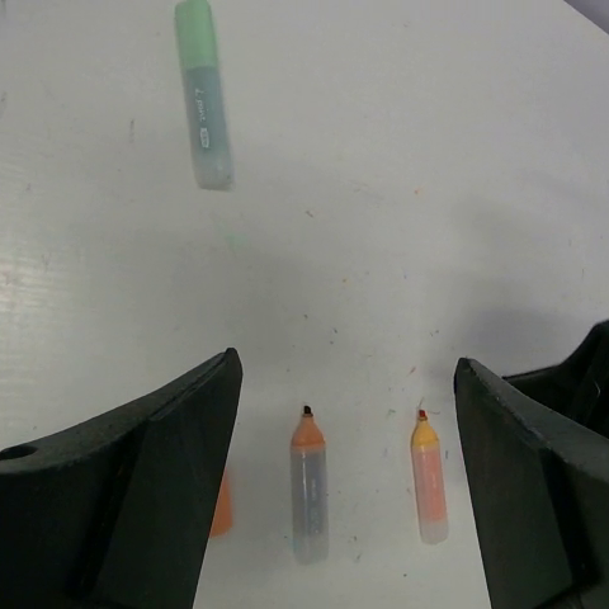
In the frame, are the jaws right or left of the orange pen at (429, 489)?
left
Should the robot move its gripper left or right to get away from the green pen at (187, 26)?
right
For reaching the orange pen at (429, 489), does the green pen at (187, 26) go up or down in the picture?
down
